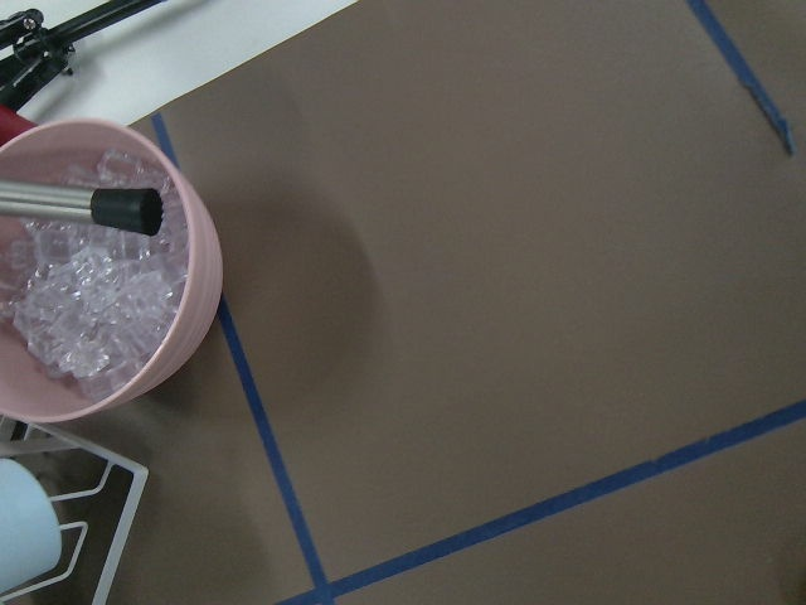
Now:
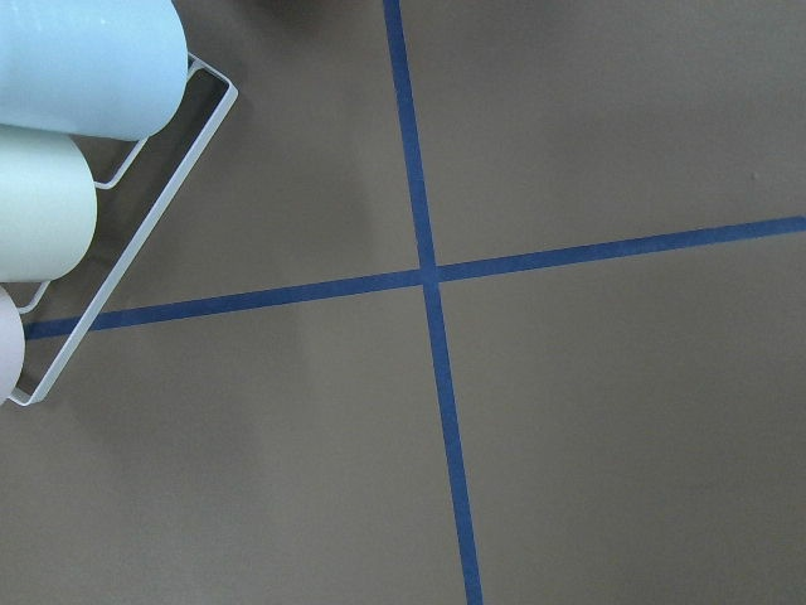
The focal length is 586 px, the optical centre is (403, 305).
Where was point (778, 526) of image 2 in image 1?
out of view
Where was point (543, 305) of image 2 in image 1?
[428, 601]
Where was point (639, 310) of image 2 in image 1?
[518, 588]
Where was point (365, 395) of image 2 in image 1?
out of view
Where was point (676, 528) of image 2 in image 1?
out of view
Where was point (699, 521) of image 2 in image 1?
out of view
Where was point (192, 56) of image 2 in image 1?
[110, 453]
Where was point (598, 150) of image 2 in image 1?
[440, 445]
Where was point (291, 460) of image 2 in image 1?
out of view
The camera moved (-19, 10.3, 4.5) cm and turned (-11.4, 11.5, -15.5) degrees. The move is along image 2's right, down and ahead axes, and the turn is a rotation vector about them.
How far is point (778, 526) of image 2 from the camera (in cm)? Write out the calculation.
Same point in image 1: out of view, so can't triangulate
Depth ≈ 36.5 cm
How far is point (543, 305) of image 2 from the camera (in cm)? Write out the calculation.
Same point in image 1: (428, 601)
Lens distortion: small
Corrected for the turn = (428, 601) rotated by (11.4, -11.5, 15.5) degrees = (252, 453)
Disparity in x = 252 - 543 = -291 px
Pixels from centre = 252 - 403 = -151 px
Depth = (focal length * move right - pixels from centre * move ahead) / disparity = (586 * (-19) - (-151) * 4.5) / (-291) = (-11134 - (-679.5)) / (-291) = -10454.5 / (-291) = 35.9 cm
